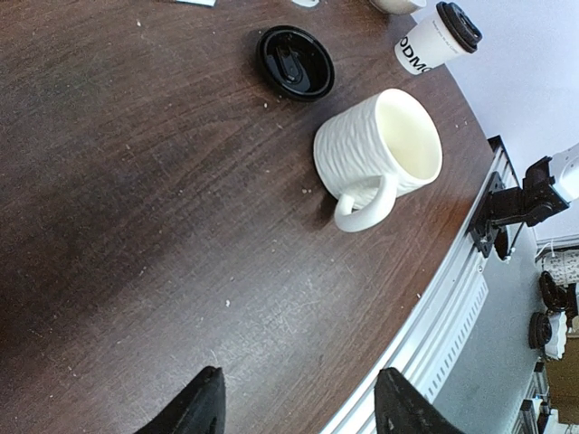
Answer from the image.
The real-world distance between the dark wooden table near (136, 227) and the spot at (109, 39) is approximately 6.9 inches.
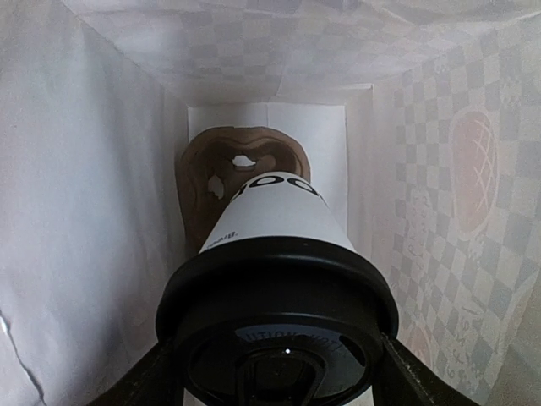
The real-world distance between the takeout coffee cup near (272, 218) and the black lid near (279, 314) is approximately 1.6 inches.
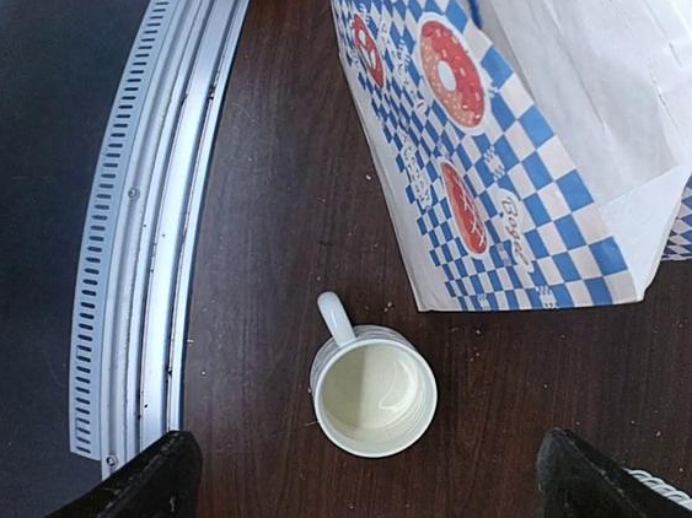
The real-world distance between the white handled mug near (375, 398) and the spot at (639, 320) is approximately 12.3 inches.
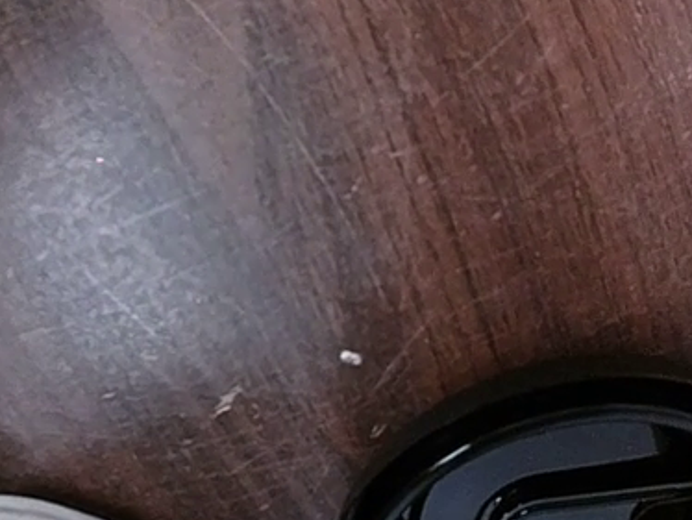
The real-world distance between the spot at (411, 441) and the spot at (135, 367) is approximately 2.1 inches.
